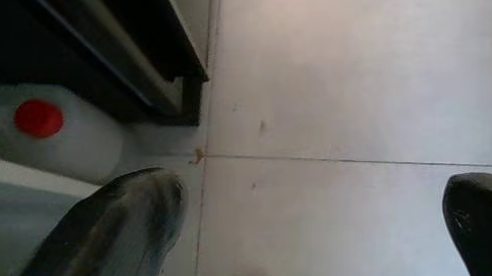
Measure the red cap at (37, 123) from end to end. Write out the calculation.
True size ≈ 4.4 cm
Edges: (34, 138), (43, 100)
Size in pixels = √((43 − 34)² + (138 − 100)²) = 39 px
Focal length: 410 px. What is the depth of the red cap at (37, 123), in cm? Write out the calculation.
Depth = focal length × true size / size in pixels = 410 × 4.4 / 39 = 46.3 cm
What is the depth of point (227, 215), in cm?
67.9
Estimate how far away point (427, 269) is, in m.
0.651
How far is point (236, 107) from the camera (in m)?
0.713
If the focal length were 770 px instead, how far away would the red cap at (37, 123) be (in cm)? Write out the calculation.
Depth = focal length × true size / size in pixels = 770 × 4.4 / 39 = 86.9 cm
